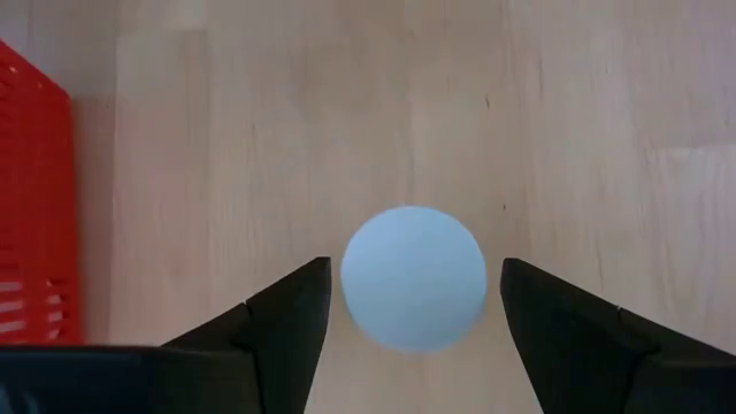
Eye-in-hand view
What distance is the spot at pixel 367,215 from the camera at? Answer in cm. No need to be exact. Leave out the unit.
16
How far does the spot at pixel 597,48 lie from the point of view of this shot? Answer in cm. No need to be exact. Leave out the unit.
16
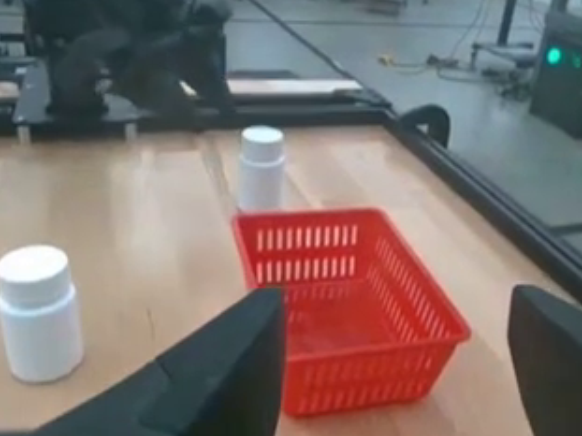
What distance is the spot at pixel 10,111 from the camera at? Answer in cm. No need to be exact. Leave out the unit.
68
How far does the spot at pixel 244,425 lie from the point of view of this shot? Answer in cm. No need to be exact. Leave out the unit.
8
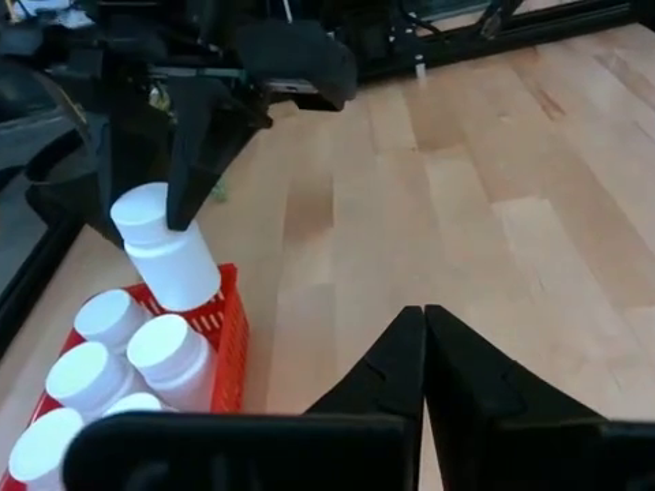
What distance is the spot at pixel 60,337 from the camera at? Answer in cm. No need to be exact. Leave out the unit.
39
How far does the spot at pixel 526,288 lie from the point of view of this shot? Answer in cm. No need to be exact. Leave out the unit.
30
